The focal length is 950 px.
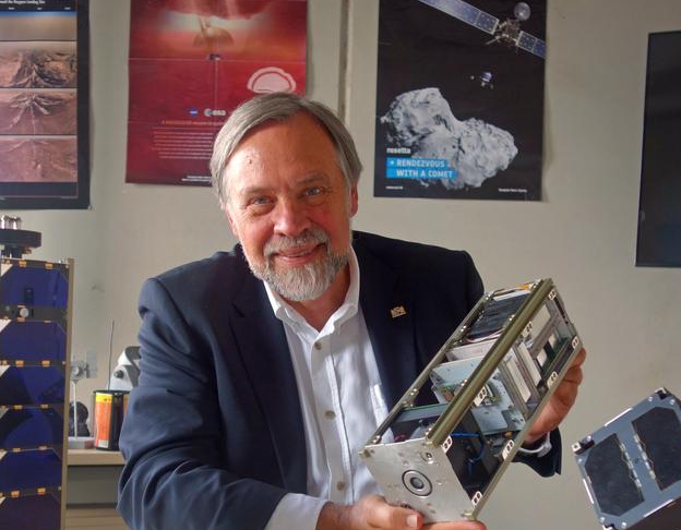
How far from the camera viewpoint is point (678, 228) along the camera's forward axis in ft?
9.68

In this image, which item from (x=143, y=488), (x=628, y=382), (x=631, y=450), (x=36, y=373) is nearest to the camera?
(x=631, y=450)

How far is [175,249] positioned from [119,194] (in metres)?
0.26

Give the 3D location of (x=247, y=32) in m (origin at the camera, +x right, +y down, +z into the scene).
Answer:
(-0.31, -0.78, 3.23)

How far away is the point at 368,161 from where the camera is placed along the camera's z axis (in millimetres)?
3212

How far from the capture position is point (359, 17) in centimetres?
322

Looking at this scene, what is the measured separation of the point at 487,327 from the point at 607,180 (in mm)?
2203

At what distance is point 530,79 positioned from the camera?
126 inches

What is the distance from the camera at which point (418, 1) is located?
3.21 m

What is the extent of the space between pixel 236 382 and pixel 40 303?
57 centimetres

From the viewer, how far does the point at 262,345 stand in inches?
64.5

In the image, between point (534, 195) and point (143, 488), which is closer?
point (143, 488)

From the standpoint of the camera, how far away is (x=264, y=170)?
1627mm

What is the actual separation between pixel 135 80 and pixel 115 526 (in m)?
1.54

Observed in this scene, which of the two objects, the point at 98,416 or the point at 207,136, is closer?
the point at 98,416

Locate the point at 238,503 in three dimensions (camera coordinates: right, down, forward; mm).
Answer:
(-137, 319, 1272)

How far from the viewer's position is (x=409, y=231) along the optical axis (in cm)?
321

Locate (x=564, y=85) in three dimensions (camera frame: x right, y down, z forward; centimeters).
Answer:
(75, -60, 321)

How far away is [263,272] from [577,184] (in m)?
1.80

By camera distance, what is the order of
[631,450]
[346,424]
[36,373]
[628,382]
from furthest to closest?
[628,382] > [346,424] > [36,373] > [631,450]

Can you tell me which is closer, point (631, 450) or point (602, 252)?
point (631, 450)

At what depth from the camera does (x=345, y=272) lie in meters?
1.82

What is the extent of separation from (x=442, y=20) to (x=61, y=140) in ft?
4.39
